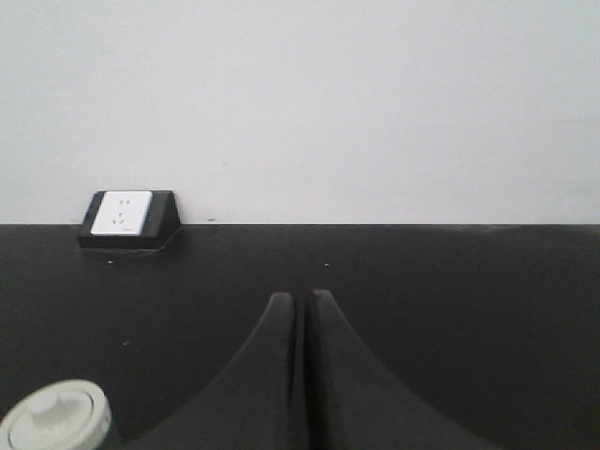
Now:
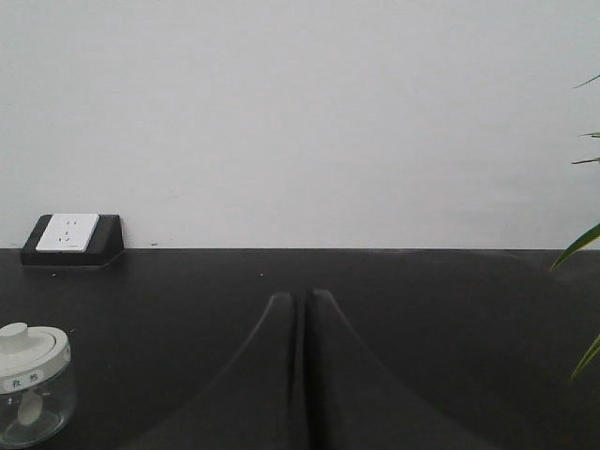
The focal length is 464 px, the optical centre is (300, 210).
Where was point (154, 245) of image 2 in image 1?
[211, 220]
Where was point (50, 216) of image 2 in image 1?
[103, 193]
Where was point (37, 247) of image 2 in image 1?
[92, 231]
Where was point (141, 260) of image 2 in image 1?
[198, 241]
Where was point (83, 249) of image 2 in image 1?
[138, 233]
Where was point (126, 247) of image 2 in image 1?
[182, 223]
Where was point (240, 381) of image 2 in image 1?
on the gripper
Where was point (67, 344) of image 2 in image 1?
[105, 409]
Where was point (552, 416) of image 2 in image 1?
out of view
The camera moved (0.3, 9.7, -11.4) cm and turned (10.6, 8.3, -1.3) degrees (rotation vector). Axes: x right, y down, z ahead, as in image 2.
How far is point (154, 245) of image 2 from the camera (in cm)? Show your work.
In image 1: (211, 220)
Lens distortion: small
Corrected for the turn = (211, 220) rotated by (-10.6, -8.3, 1.3) degrees = (135, 307)
Disparity in y = 307 - 245 = 62 px
Pixels from centre = 307 - 210 = 97 px
Depth = (focal length * move down - pixels from centre * move ahead) / disparity = (464 * 9.7 - 97 * (-11.4)) / 62 = (4500.8 - (-1105.8)) / 62 = 5606.6 / 62 = 90.4 cm
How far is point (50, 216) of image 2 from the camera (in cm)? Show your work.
In image 1: (103, 193)
Lens distortion: small
Corrected for the turn = (103, 193) rotated by (-10.6, -8.3, 1.3) degrees = (15, 276)
Disparity in y = 276 - 216 = 60 px
Pixels from centre = 276 - 210 = 66 px
Depth = (focal length * move down - pixels from centre * move ahead) / disparity = (464 * 9.7 - 66 * (-11.4)) / 60 = (4500.8 - (-752.4)) / 60 = 5253.2 / 60 = 87.6 cm
